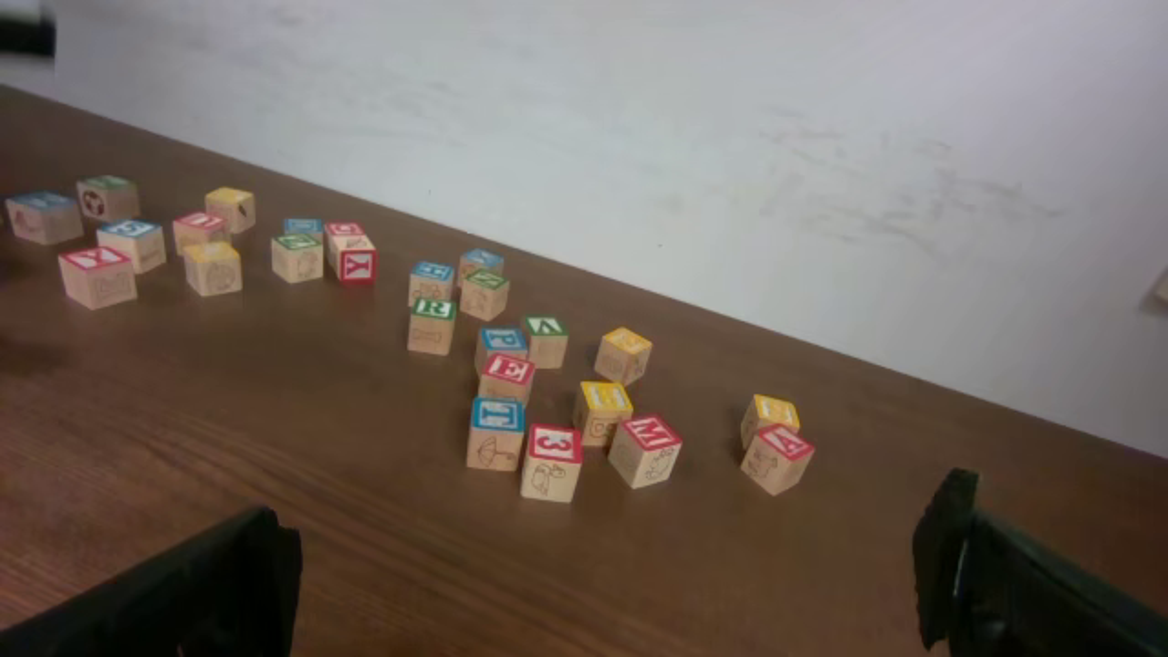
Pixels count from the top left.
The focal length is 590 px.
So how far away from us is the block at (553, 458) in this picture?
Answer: Depth: 33 cm.
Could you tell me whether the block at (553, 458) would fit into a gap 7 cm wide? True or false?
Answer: True
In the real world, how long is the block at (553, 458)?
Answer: That's around 4 cm.
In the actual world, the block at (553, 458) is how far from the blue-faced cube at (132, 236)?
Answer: About 37 cm.
